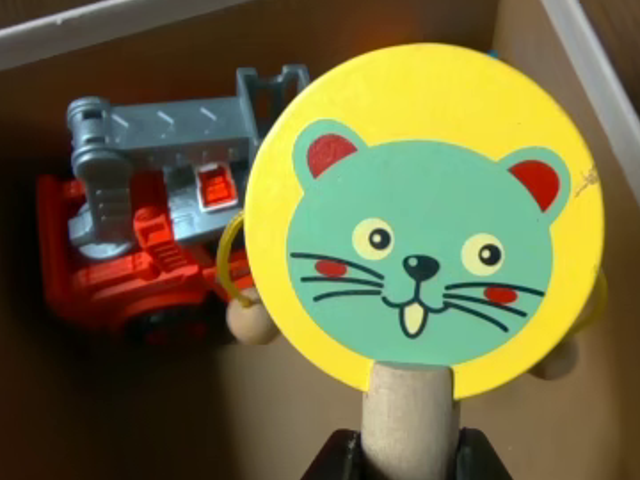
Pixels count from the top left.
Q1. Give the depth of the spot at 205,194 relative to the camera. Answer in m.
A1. 0.170 metres or so.

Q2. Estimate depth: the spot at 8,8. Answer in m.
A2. Around 0.311 metres.

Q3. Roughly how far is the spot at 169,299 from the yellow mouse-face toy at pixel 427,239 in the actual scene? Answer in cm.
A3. 13.0 centimetres or so.

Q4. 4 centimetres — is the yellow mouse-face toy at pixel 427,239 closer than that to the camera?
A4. No.

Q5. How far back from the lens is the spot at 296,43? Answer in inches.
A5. Around 7.2 inches.

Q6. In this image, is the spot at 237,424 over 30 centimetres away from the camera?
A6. No.

